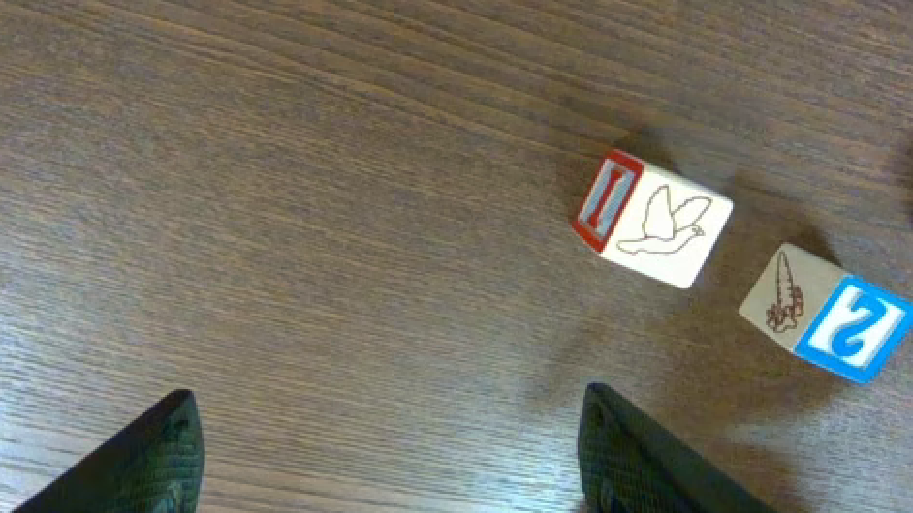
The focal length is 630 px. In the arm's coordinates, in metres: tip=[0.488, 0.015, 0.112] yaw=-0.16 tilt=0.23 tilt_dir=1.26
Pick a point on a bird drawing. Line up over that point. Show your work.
Bird drawing: at (671, 229)
Going straight down, the gripper lands at: (379, 220)
Error right in the picture ~ 0.085 m
Error up in the picture ~ 0.006 m
Picture right, in the arm's axes = (cos(yaw), sin(yaw)) = (cos(-0.16), sin(-0.16)) = (0.987, -0.159)
Picture up, in the arm's axes = (-sin(yaw), cos(yaw)) = (0.159, 0.987)
Move = error right * picture right + error up * picture up = 0.085 * (0.987, -0.159) + 0.006 * (0.159, 0.987) = (0.085, -0.008) m
New position = tip + move = (0.488, 0.015) + (0.085, -0.008) = (0.573, 0.007) m
Length of the move = sqrt(0.085**2 + (-0.008)**2) = 0.085 m
Lined up before the move (within 0.02 m)? 0.085 >= 0.02, so no
